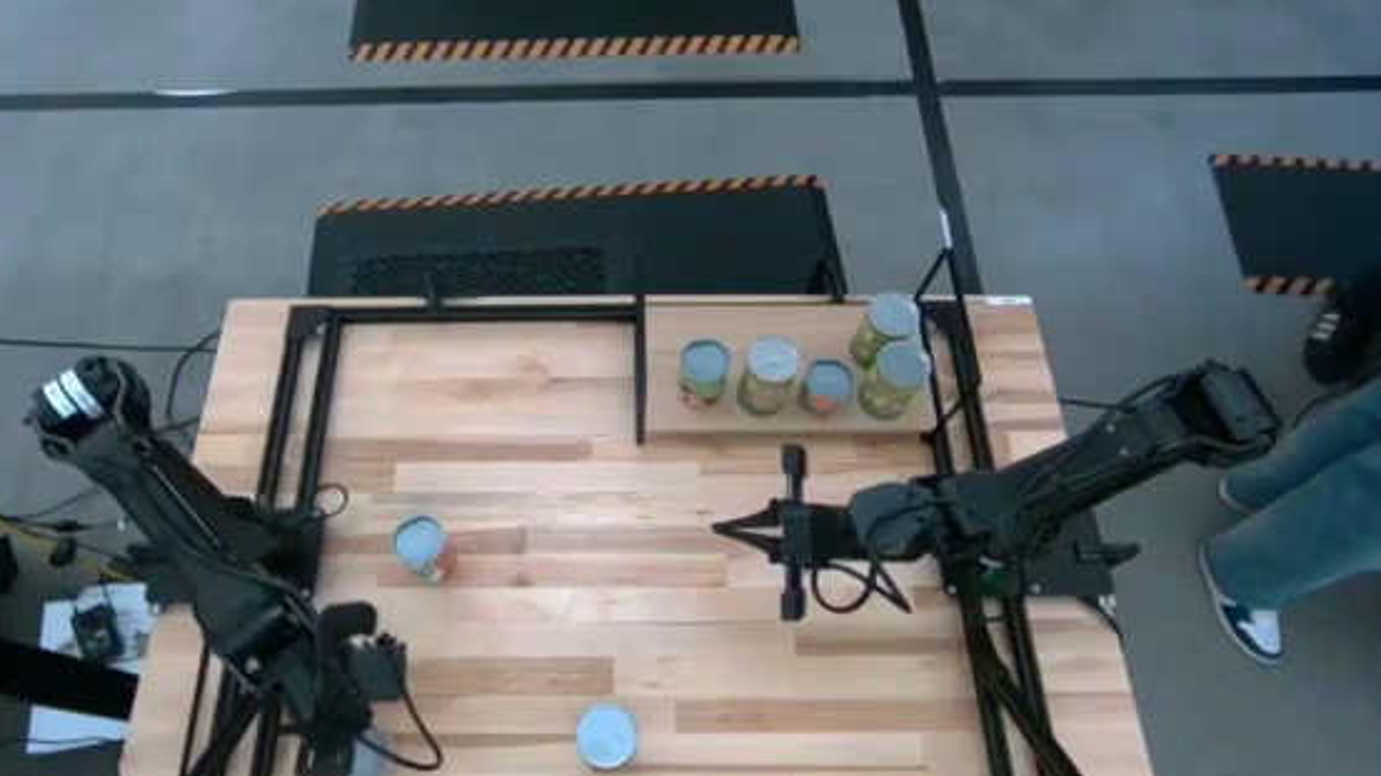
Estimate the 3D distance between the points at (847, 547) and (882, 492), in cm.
9.1
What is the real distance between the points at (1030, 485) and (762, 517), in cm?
25.4
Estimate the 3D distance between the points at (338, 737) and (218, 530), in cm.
29.9
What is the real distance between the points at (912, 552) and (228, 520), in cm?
72.4
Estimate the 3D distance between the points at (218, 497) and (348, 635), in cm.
20.2
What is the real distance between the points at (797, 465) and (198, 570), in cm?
56.8
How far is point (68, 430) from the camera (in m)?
0.69
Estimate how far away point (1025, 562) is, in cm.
90.7
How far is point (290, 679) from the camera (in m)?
0.69
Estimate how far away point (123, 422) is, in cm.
66.6
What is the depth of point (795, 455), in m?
0.82
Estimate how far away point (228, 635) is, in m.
0.67
